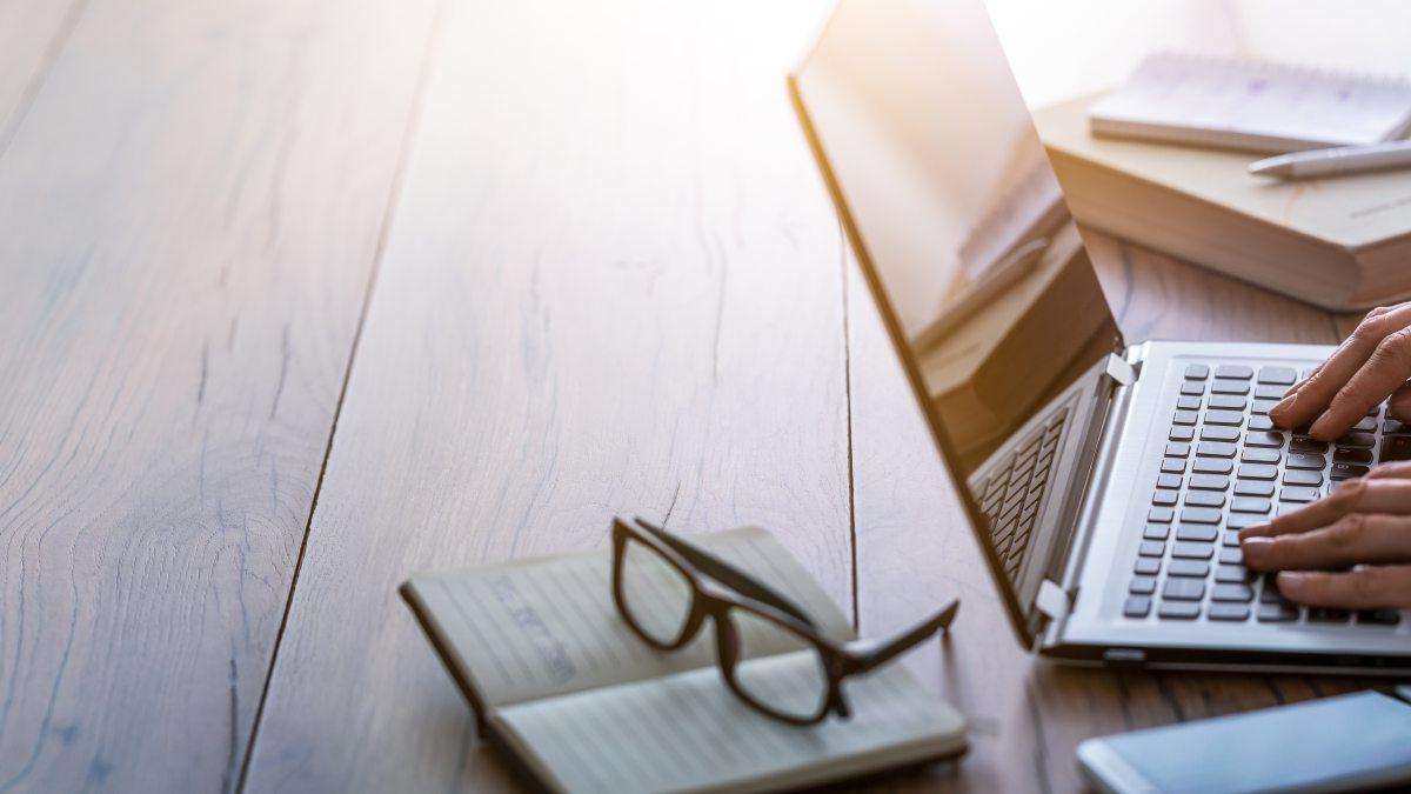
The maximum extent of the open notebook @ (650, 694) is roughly 229 millimetres.
